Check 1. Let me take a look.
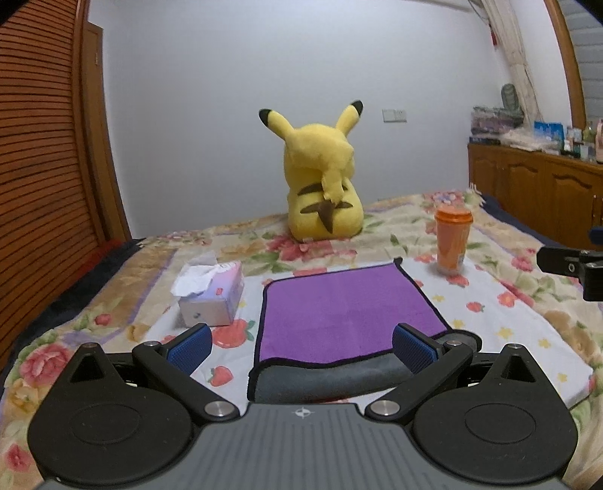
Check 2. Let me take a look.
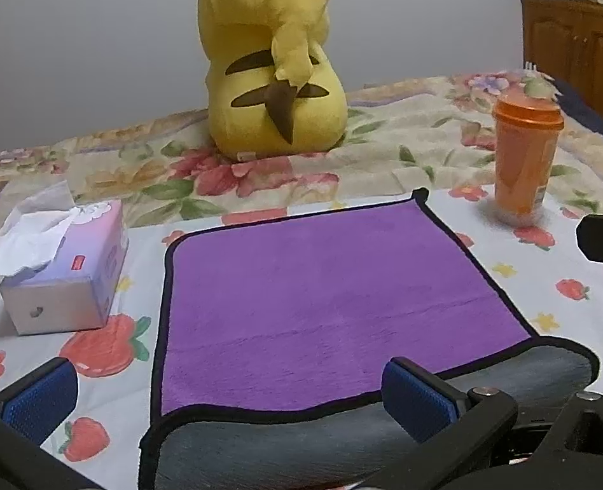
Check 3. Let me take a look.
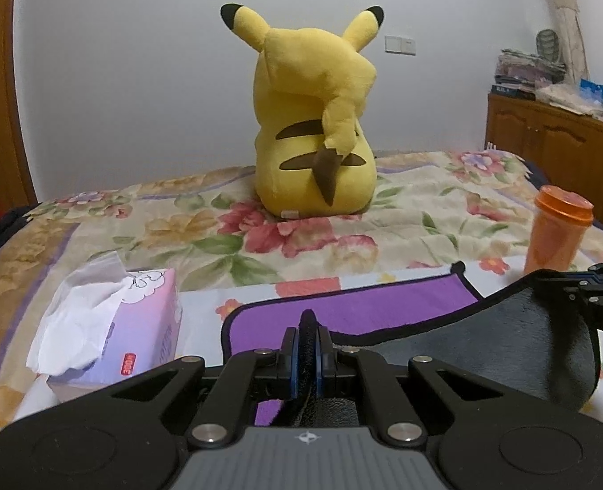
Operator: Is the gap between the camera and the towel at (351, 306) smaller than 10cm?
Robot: nope
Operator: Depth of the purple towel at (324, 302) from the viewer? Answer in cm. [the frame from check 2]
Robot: The depth of the purple towel at (324, 302) is 39.5cm.
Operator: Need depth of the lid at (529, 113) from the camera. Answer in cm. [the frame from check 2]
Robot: Looking through the camera, the lid at (529, 113) is about 42.9cm away.
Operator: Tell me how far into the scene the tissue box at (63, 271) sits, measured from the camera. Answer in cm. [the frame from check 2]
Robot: The range from the camera to the tissue box at (63, 271) is 35.7cm.
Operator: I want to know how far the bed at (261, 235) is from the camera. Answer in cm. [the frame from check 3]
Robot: The depth at the bed at (261, 235) is 53.3cm.
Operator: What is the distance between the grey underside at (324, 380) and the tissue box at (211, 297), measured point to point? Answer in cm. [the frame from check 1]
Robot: In the real scene, the grey underside at (324, 380) and the tissue box at (211, 297) are separated by 23.8cm, point to point.
